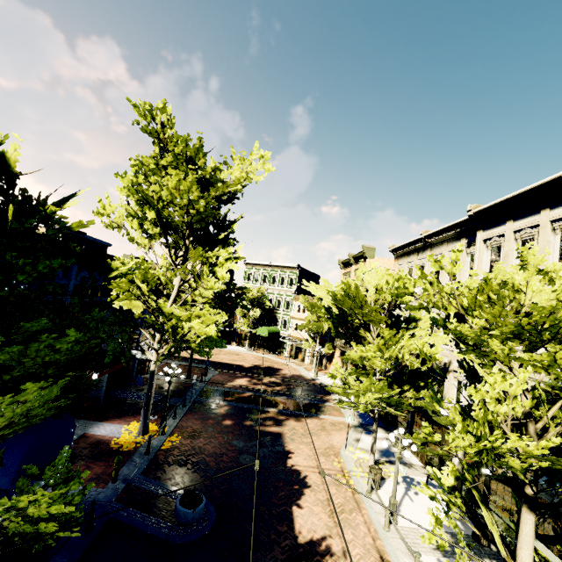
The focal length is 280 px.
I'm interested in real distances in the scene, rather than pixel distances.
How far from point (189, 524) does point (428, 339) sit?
40.6ft

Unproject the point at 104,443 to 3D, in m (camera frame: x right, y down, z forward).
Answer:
(-8.71, 7.98, 13.84)

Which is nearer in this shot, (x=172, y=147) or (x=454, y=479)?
(x=454, y=479)

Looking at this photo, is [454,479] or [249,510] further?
[249,510]

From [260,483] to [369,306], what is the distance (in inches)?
380

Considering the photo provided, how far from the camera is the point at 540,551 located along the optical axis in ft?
24.0

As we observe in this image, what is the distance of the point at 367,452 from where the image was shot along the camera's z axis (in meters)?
16.9

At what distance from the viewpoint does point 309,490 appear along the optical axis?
1284 cm

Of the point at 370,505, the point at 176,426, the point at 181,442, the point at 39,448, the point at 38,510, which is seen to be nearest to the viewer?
the point at 38,510

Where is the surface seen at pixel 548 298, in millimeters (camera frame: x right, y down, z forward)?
(6174, 395, 6488)

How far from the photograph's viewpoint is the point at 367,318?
14.0 metres

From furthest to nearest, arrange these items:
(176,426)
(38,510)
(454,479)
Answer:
1. (176,426)
2. (454,479)
3. (38,510)

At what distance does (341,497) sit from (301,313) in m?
30.3

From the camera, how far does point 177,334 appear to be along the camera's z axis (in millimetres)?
14508

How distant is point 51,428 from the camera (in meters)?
7.36

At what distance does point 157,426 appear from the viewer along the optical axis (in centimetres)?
1625

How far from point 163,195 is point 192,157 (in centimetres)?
227

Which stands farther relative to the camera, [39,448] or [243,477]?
[243,477]

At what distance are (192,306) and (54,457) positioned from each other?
9001 mm

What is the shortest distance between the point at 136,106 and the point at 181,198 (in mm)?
4150

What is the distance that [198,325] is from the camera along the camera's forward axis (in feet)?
44.4

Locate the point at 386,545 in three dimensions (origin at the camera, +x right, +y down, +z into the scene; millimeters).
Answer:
(3833, 9591, 10180)

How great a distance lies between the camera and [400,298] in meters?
8.03
